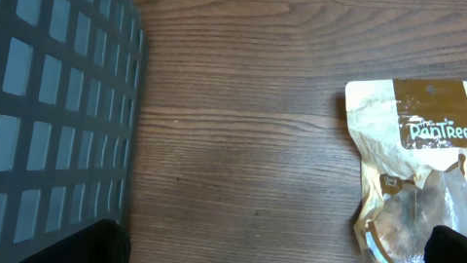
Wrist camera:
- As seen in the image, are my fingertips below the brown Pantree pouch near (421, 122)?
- yes
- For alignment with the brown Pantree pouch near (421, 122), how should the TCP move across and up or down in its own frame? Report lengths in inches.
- 5.0 in to the right / 1.7 in down
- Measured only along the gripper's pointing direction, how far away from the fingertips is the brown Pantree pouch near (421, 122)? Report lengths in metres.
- approximately 0.178 m
